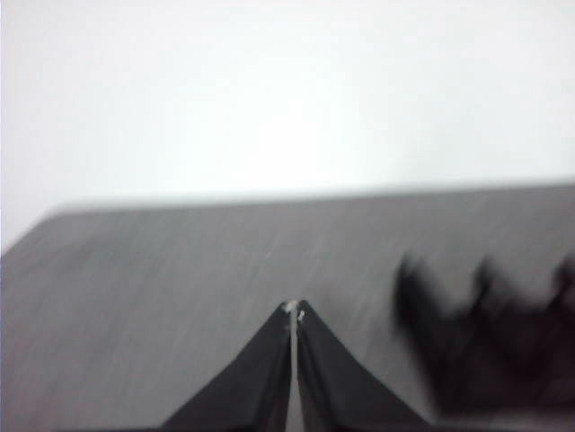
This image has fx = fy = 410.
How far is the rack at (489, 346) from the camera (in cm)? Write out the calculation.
Real size: about 12.9 cm
Opposite edges: (483, 261), (484, 413)
Size in pixels = sqrt((484 - 483)^2 + (413 - 261)^2) = 152 px
Distance from the camera = focal length * real size / size in pixels = 410 * 12.9 / 152 = 34.8 cm
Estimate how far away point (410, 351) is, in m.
0.37
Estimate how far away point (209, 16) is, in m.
0.63
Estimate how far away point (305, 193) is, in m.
0.74
